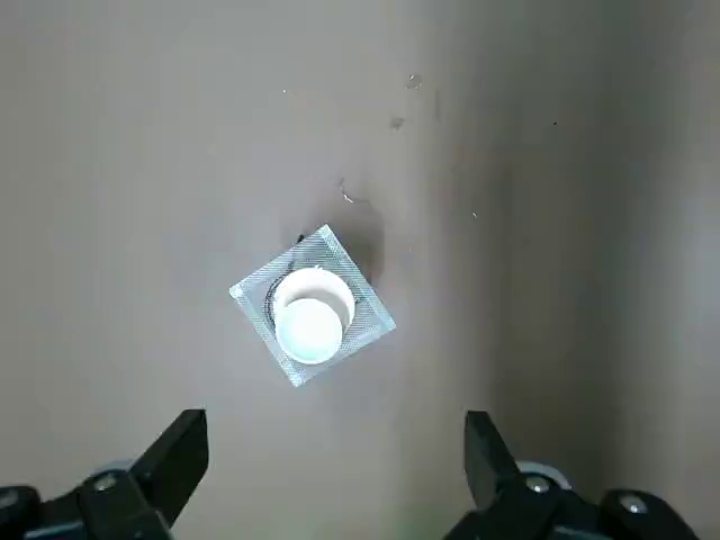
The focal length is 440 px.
Input: How far into the scene is the surface at [65, 62], counting from the camera?
(a) 0.538 meters
(b) 1.010 meters
Output: (a) 0.538 meters
Input: Between the surface at [36, 313] and the small white round crucible at [309, 321], which is further from where the shot was taken?
(a) the small white round crucible at [309, 321]
(b) the surface at [36, 313]
Output: (b) the surface at [36, 313]
Input: Find the distance between the surface at [387, 320] and the camera.
(a) 0.117 meters
(b) 0.228 meters
(c) 0.446 meters
(d) 0.871 meters
Output: (c) 0.446 meters
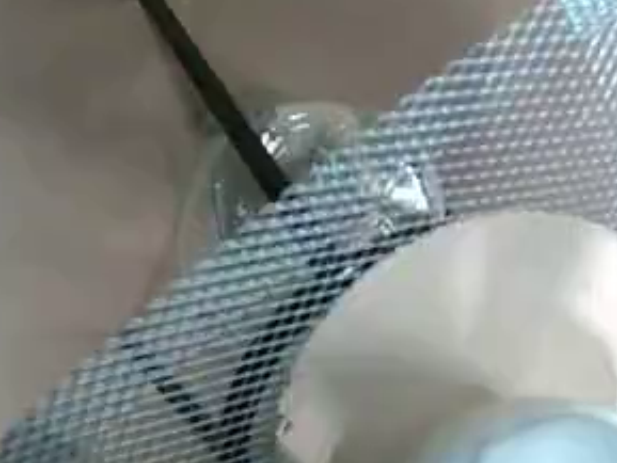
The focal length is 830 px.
Input: How far into the scene is the surface at [99, 56], counting from the camera?
(a) 0.172 meters
(b) 0.122 meters
(c) 0.241 meters
Output: (c) 0.241 meters
Input: Between the surface at [338, 152] and the surface at [238, 48], which is further from where the shot was taken?
(a) the surface at [338, 152]
(b) the surface at [238, 48]
Output: (b) the surface at [238, 48]
Input: Find the distance between the surface at [109, 274] and the camera.
(a) 0.739 meters
(b) 0.445 meters
(c) 0.267 meters
Output: (c) 0.267 meters
